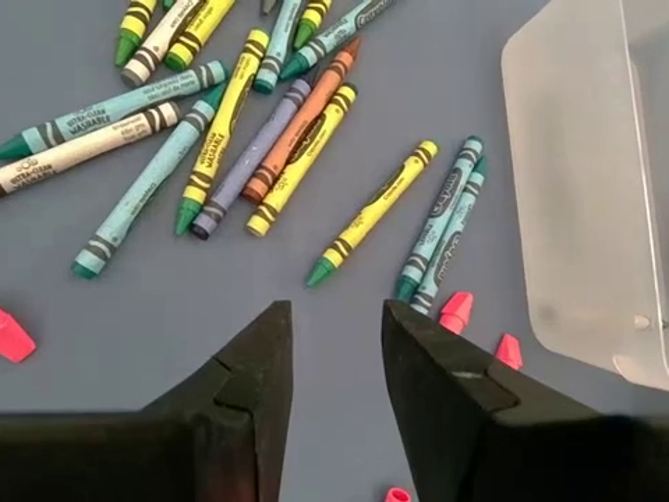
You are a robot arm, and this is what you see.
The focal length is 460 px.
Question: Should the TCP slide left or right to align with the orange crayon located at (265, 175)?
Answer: left

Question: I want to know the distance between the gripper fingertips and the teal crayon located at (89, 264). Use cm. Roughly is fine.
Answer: roughly 10 centimetres

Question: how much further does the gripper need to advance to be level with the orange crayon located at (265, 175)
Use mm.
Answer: roughly 88 millimetres

